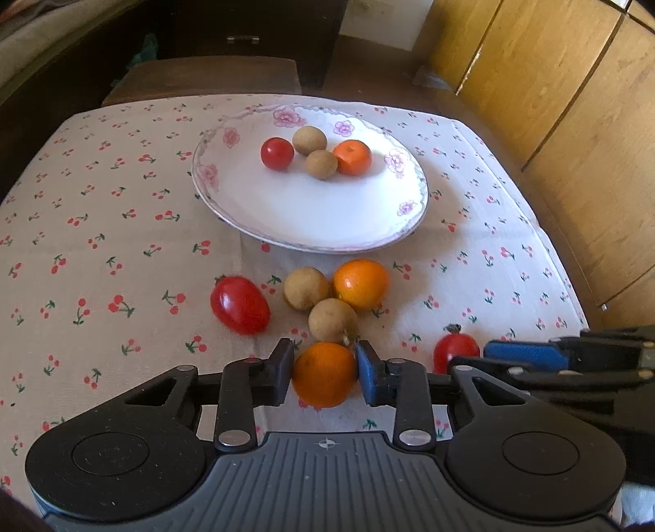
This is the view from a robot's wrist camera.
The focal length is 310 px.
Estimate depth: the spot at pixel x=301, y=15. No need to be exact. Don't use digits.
sixty-three centimetres
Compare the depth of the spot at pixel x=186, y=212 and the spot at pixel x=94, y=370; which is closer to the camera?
the spot at pixel x=94, y=370
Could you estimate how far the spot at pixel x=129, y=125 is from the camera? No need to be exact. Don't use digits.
twenty-six centimetres
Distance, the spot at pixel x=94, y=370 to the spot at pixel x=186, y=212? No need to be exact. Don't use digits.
thirteen centimetres
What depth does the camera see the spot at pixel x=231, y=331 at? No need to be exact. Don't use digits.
seventeen centimetres
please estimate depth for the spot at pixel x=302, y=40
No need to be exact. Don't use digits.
seventy-one centimetres
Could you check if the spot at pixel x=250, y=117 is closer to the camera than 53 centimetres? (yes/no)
yes
